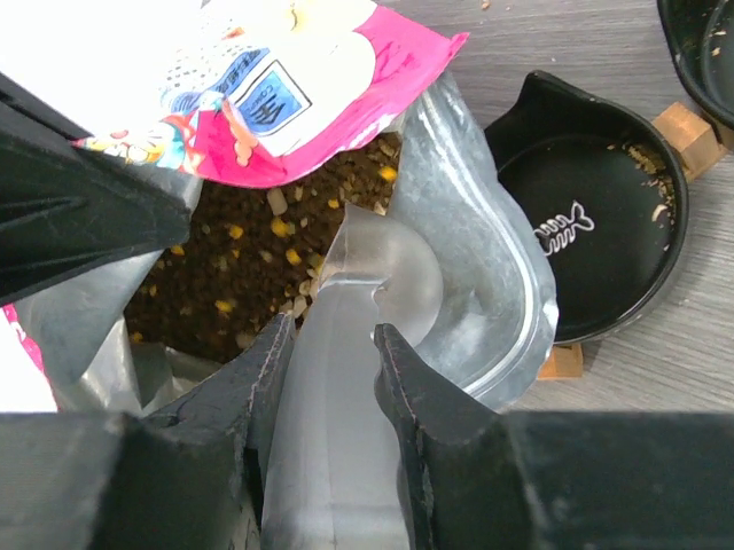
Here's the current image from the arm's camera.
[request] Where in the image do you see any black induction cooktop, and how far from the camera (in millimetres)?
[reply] Not in frame.
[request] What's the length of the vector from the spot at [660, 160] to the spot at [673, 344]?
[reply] 91 millimeters.
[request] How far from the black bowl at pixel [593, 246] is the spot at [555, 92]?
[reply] 80 millimeters.
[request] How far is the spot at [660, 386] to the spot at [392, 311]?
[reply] 169 millimeters.
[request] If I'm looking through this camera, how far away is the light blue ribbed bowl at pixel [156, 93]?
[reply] No light blue ribbed bowl visible.
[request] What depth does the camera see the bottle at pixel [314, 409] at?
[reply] No bottle in view.
